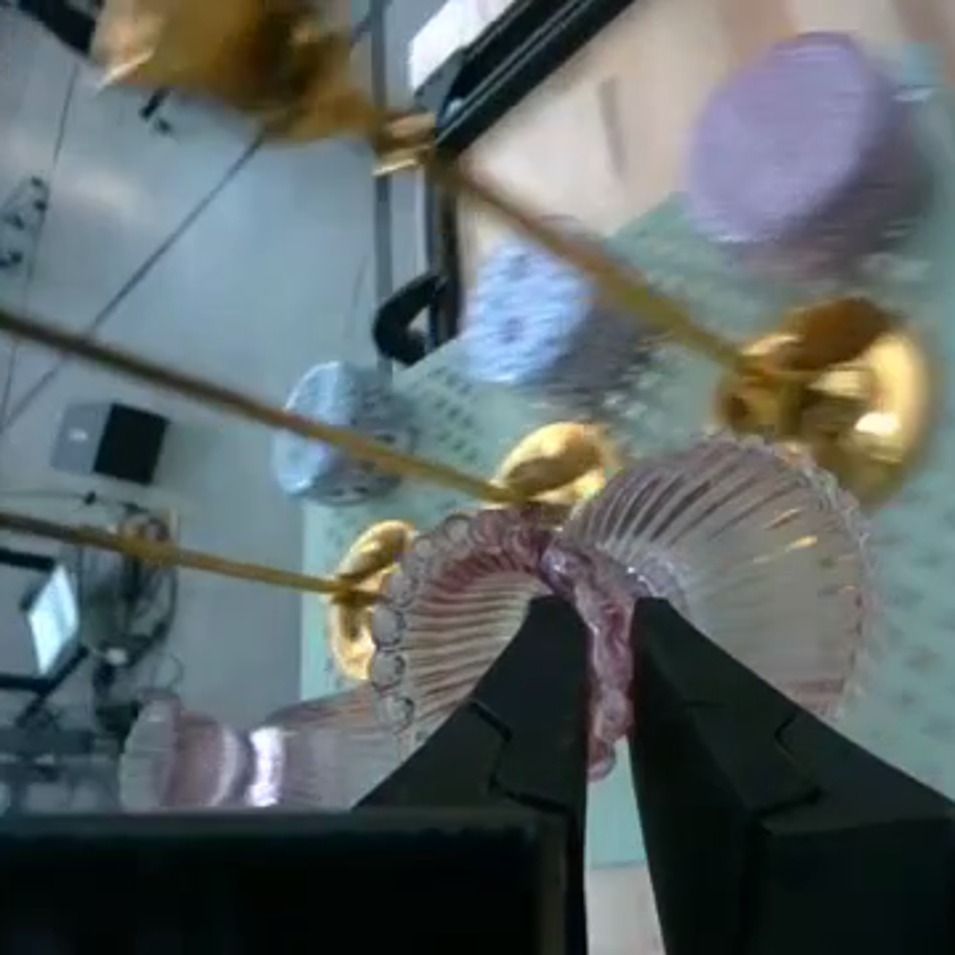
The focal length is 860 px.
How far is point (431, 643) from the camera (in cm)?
12.2
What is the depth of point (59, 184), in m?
5.123
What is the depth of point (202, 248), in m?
3.291
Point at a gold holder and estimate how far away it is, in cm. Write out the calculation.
Location: (847, 348)
Endpoints: (755, 341), (927, 436)
Apparent size = √((927 − 755)² + (436 − 341)²) = 196 px
Physical size ≈ 5.6 cm
Distance = focal length × physical size ÷ apparent size = 860 × 5.6 ÷ 196 = 24.6 cm
